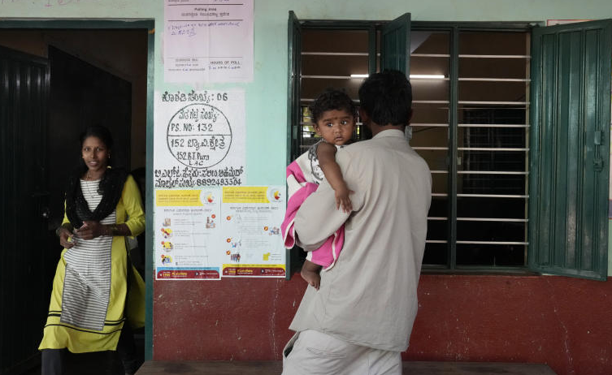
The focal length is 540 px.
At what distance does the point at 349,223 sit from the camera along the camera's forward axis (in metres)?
2.03

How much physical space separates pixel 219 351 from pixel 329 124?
64.2 inches

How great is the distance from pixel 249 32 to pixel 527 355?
2.45 meters

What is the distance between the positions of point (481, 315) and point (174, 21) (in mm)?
2452

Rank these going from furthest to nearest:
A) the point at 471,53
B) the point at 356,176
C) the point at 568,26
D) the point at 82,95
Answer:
1. the point at 471,53
2. the point at 82,95
3. the point at 568,26
4. the point at 356,176

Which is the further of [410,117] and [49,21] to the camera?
[49,21]

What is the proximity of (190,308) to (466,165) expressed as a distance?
207 cm

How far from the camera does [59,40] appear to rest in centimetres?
456

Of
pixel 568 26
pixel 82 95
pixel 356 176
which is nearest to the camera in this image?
pixel 356 176

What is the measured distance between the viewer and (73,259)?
10.8 ft

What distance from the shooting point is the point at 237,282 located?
3143 mm

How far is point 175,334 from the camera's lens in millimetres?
3150

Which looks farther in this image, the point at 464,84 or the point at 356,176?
the point at 464,84

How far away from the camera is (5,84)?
382 cm

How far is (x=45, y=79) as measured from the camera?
4.30 meters

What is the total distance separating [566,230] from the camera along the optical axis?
3.08 m

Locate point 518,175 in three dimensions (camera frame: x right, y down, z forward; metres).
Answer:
(1.54, -0.09, 3.93)

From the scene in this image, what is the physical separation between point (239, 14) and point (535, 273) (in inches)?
89.7

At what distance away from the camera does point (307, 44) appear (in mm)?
4635

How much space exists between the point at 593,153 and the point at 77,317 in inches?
123

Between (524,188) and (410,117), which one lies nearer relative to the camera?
(410,117)

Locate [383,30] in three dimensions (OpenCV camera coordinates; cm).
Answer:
(45, -91, 312)

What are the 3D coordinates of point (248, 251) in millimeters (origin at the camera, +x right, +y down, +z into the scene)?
(-335, 370, 3137)
